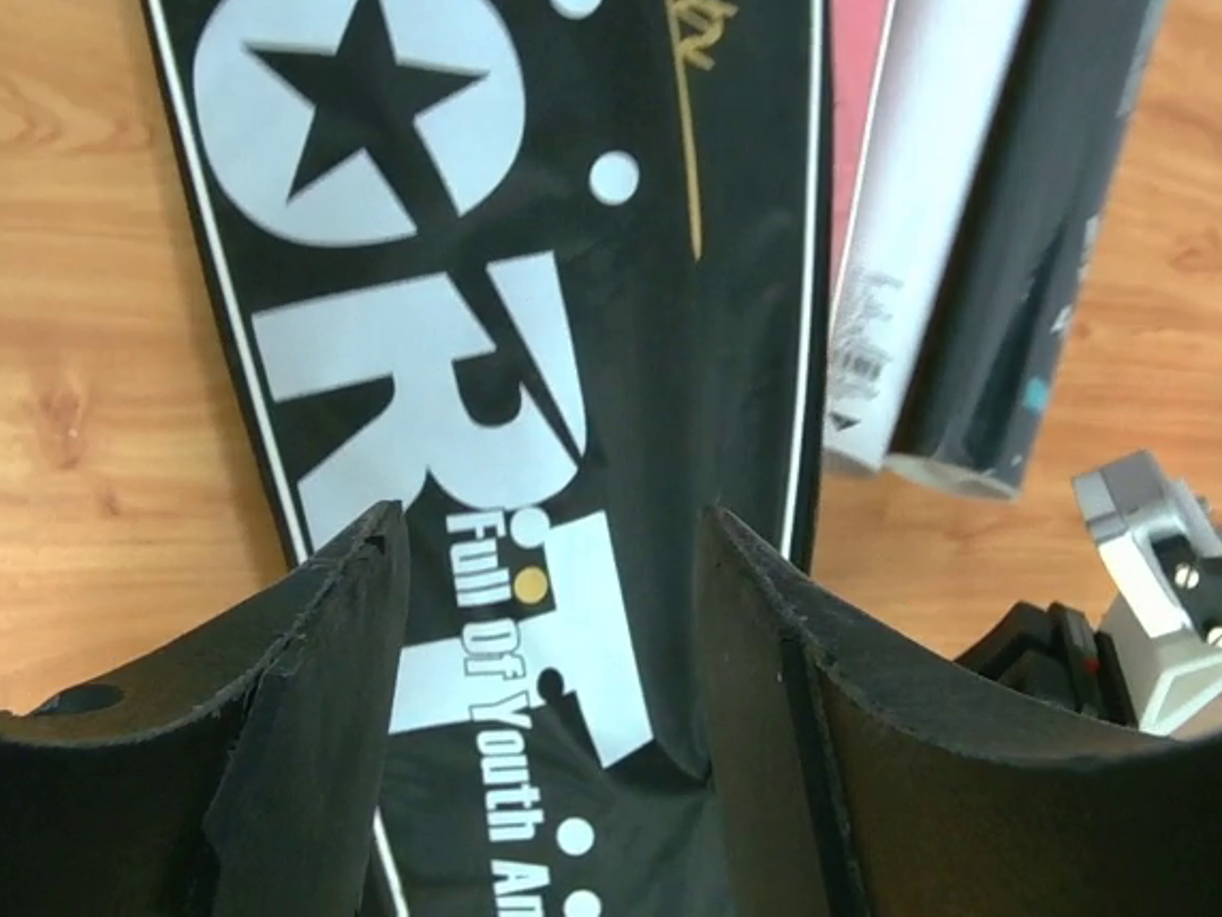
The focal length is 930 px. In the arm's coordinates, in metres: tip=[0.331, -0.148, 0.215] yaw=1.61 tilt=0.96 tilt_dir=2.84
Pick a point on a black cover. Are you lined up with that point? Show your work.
Black cover: at (494, 82)
Where the gripper would land if lowered straight down: (338, 461)
Gap right in the image ≈ 0.037 m
Gap up in the image ≈ 0.114 m
Image right, in the arm's axes = (cos(yaw), sin(yaw)) = (cos(1.61), sin(1.61)) = (-0.039, 0.999)
Image up, in the arm's axes = (-sin(yaw), cos(yaw)) = (-0.999, -0.039)
Move = gap right × image right + gap up × image up = 0.037 × (-0.039, 0.999) + 0.114 × (-0.999, -0.039) = (-0.115, 0.033) m
New position = tip + move = (0.331, -0.148) + (-0.115, 0.033) = (0.216, -0.115) m
Distance to move = √((-0.115)² + 0.033²) = 0.120 m
Lined up (within 0.02 m)? 0.120 ≥ 0.02, so no
